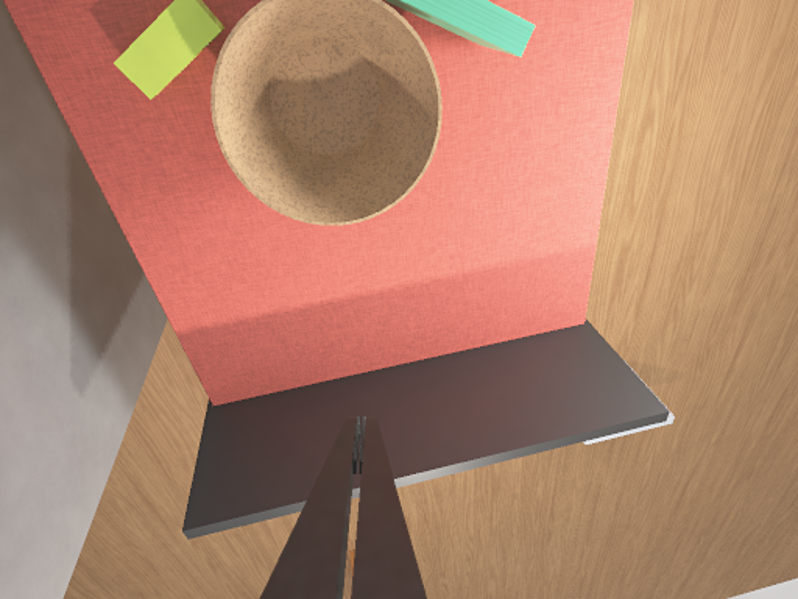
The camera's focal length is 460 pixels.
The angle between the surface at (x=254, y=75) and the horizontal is 63 deg.
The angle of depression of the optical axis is 54 deg.
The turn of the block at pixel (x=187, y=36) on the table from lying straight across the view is 36 deg.
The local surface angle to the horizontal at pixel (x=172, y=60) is 0 deg.
